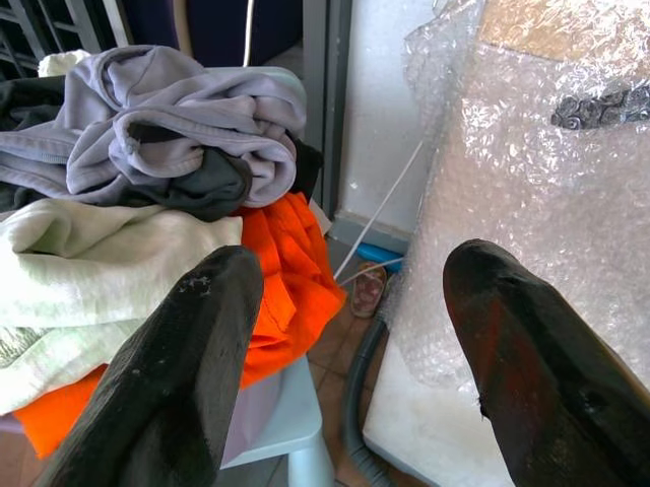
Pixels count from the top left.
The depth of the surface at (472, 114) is 27.0 centimetres.
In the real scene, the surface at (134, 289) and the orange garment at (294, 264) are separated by 13.9 centimetres, point to point.
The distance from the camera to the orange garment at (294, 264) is 34.2 centimetres.
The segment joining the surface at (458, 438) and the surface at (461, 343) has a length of 56.7 centimetres.
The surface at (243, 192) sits 30.5 centimetres from the camera.
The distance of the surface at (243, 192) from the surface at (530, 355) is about 26.3 centimetres.
